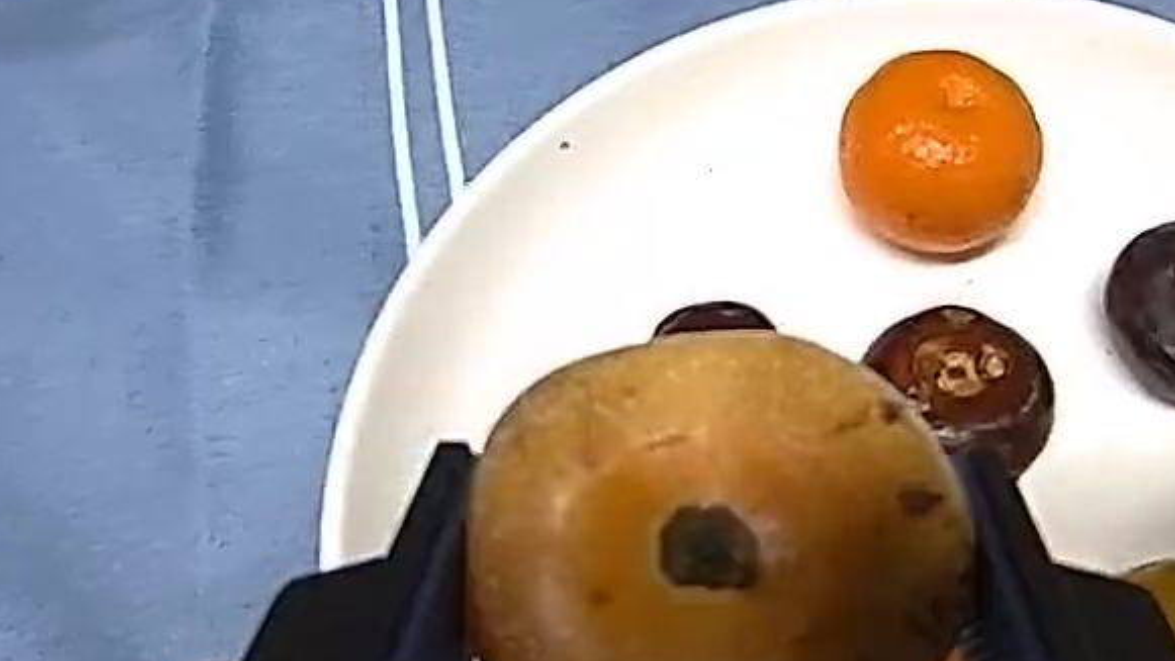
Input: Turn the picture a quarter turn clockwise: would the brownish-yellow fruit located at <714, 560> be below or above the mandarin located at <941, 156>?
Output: Above
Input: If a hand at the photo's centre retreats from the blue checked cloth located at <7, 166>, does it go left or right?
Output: Right
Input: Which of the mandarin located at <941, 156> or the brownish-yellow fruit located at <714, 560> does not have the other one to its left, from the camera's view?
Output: The brownish-yellow fruit
